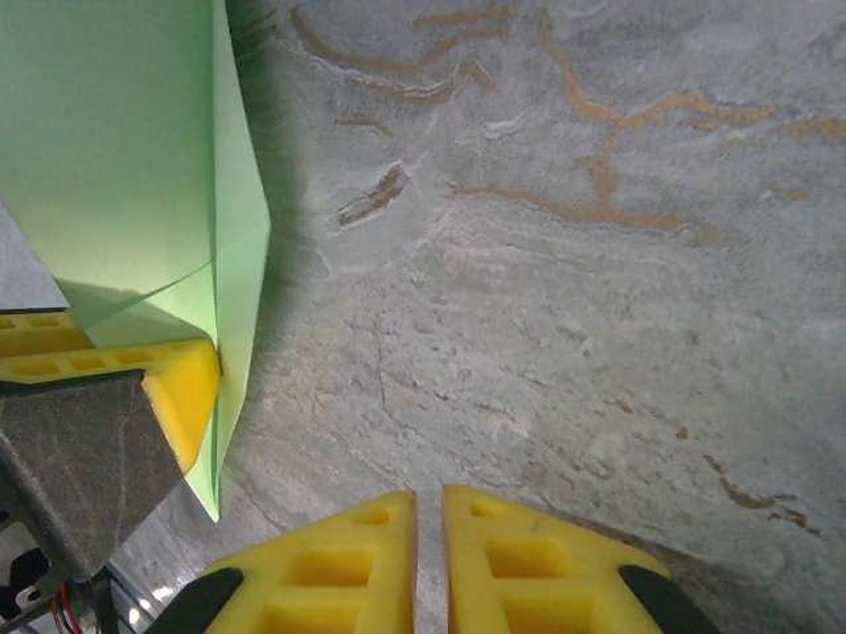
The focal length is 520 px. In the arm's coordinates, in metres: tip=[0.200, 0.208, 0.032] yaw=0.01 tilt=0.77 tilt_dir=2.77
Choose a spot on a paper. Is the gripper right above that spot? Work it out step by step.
Paper: at (172, 214)
Spot straight below the gripper: (491, 474)
Gap right in the image ≈ -0.098 m
Gap up in the image ≈ 0.056 m
Image right, in the arm's axes = (cos(yaw), sin(yaw)) = (cos(0.01), sin(0.01)) = (1.000, 0.010)
Image up, in the arm's axes = (-sin(yaw), cos(yaw)) = (-0.010, 1.000)
Move = gap right × image right + gap up × image up = -0.098 × (1.000, 0.010) + 0.056 × (-0.010, 1.000) = (-0.099, 0.055) m
New position = tip + move = (0.200, 0.208) + (-0.099, 0.055) = (0.101, 0.263) m
Length of the move = √((-0.099)² + 0.055²) = 0.113 m
Lined up (within 0.02 m)? 0.113 ≥ 0.02, so no
